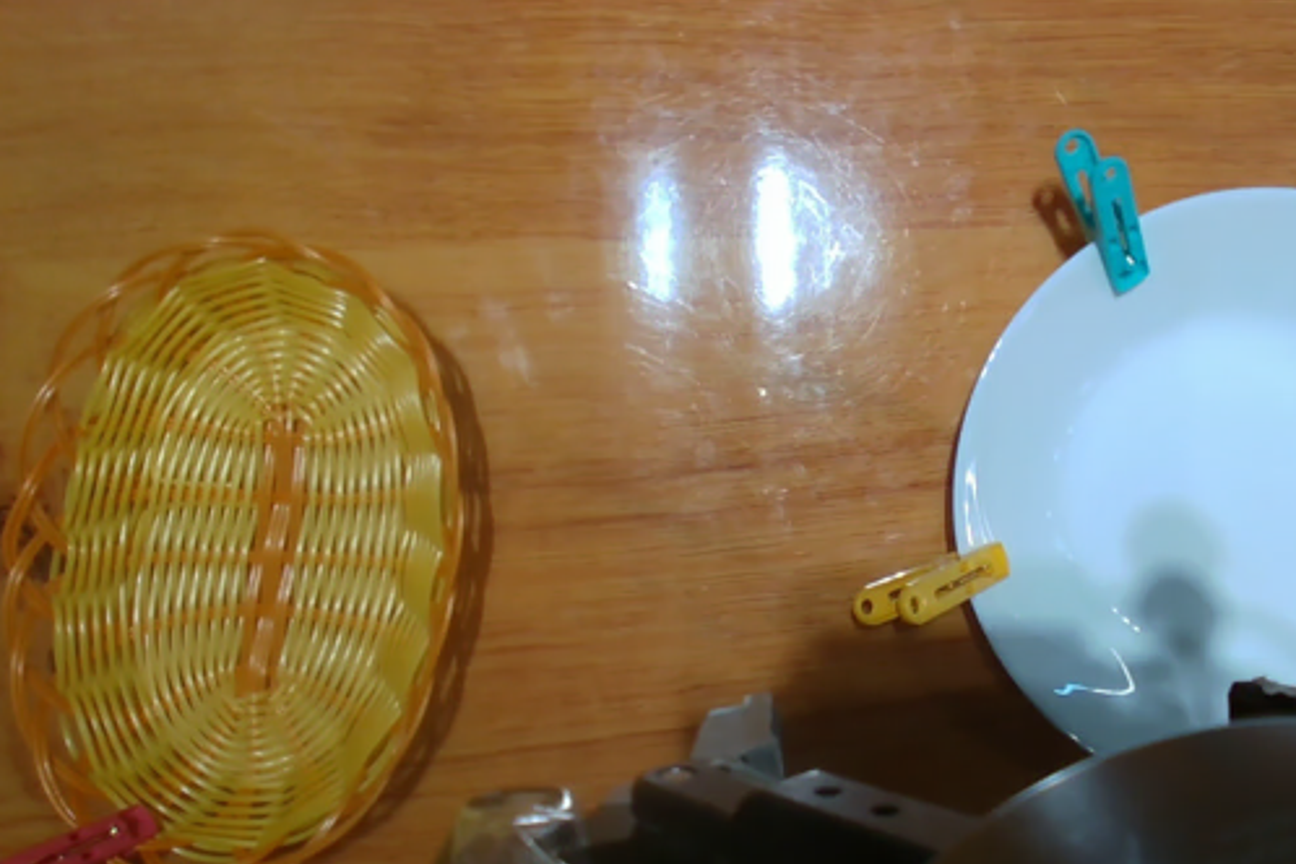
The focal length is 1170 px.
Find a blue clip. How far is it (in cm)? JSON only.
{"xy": [1094, 175], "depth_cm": 35.6}
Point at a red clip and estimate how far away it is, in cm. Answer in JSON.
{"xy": [110, 831], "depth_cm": 38.4}
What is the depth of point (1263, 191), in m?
0.385
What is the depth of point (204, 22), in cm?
42.4
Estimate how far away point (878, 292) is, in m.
0.424
